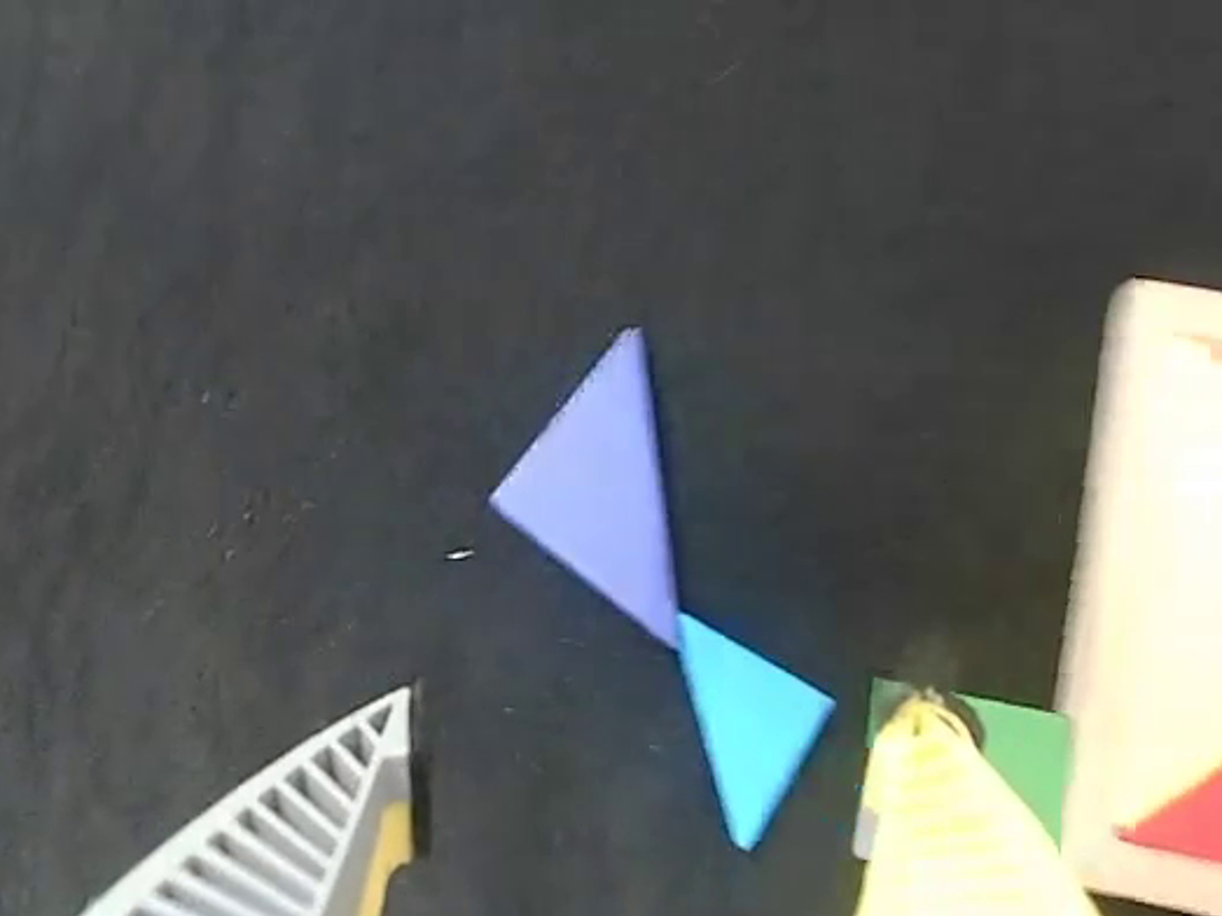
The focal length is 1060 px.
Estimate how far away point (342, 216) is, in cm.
23.2
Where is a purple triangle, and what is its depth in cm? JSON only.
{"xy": [599, 480], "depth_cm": 21.7}
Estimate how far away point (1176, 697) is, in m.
0.20
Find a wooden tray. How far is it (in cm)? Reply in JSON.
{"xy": [1148, 468], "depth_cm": 21.0}
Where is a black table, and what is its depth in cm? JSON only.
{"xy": [106, 281], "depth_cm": 23.5}
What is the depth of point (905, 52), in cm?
22.7
